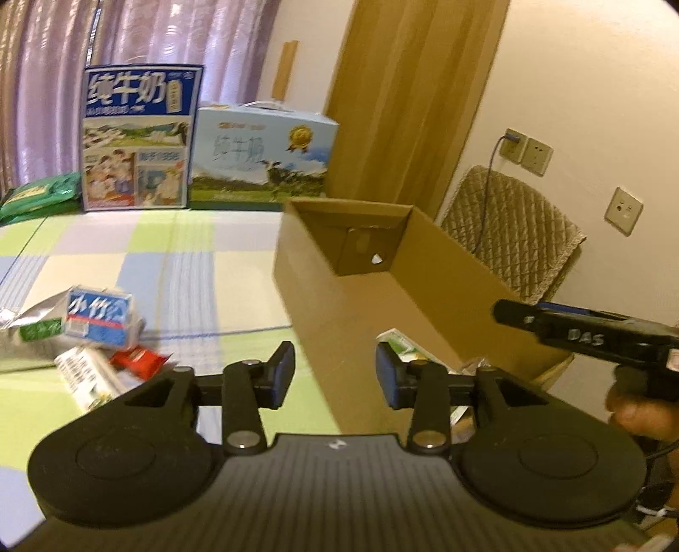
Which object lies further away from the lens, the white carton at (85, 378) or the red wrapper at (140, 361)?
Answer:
That would be the red wrapper.
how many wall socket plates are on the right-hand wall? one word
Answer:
Three
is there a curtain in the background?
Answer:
Yes, at upper left.
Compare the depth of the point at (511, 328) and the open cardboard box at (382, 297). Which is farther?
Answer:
My answer is the open cardboard box at (382, 297).
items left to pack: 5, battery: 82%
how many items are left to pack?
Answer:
There are 5 items left to pack.
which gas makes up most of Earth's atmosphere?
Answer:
Nitrogen
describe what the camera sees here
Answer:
A black two-jaw gripper faces a table with a checked cloth, holding an open cardboard box, some small packaged items and printed cartons at the back.
